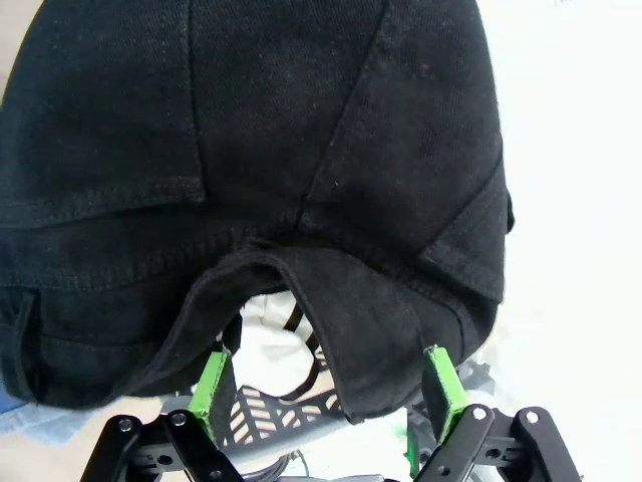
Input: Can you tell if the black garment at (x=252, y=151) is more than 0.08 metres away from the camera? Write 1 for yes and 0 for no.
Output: 1
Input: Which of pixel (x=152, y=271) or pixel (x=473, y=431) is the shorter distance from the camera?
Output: pixel (x=473, y=431)
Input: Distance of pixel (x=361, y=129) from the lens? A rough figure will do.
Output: 0.11 metres
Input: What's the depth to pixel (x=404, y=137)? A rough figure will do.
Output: 0.12 metres
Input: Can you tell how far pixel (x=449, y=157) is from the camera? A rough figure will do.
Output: 0.12 metres
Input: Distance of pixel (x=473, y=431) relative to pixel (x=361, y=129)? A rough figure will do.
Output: 0.10 metres
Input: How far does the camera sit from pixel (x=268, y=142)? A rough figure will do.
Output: 0.12 metres
